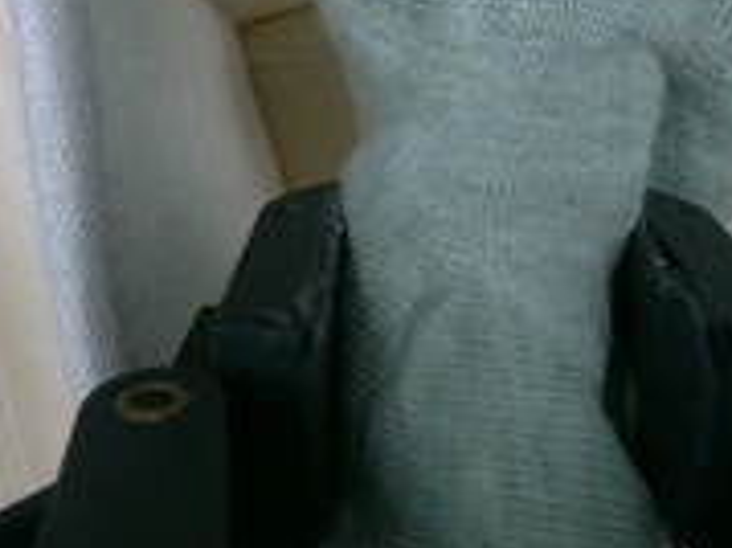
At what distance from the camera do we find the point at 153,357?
7.7 cm

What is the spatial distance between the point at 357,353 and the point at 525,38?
35 millimetres

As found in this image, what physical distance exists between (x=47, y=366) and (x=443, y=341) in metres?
0.136

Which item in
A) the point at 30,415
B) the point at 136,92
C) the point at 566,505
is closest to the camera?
the point at 566,505

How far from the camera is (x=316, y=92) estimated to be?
175 millimetres

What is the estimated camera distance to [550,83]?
85 millimetres

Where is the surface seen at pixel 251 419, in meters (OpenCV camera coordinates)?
(-0.009, 0.012, 0.076)

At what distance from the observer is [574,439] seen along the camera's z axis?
0.080 m

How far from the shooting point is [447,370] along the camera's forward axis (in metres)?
0.081

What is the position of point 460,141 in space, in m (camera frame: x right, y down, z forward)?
(0.009, -0.013, 0.085)

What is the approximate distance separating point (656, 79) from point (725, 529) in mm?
44

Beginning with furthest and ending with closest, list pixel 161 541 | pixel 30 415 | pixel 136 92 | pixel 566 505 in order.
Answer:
1. pixel 30 415
2. pixel 136 92
3. pixel 566 505
4. pixel 161 541

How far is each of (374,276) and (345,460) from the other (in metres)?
0.018

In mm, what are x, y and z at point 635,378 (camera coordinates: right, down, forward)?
(27, 10, 88)

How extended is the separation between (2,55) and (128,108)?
0.110 m

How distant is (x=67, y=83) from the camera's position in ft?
0.277

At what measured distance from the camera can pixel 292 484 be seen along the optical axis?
0.078 meters

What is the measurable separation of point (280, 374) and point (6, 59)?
0.146 m

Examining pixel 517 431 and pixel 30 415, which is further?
pixel 30 415

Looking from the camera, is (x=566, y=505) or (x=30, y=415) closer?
(x=566, y=505)

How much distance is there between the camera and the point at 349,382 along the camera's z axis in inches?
3.40

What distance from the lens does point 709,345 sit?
7.5 cm
